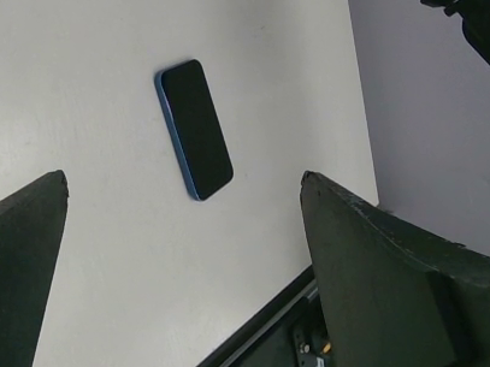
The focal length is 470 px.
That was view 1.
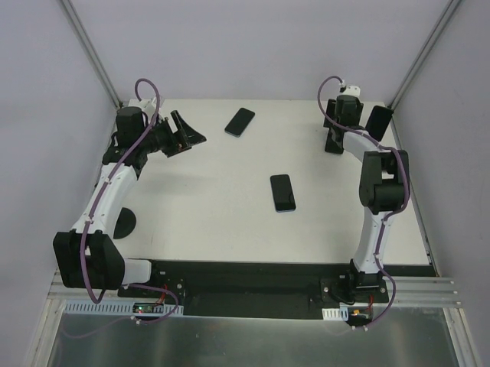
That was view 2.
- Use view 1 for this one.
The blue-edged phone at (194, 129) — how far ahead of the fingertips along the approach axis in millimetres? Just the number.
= 241
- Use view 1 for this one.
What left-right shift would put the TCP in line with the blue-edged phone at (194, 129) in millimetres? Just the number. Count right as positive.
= 8
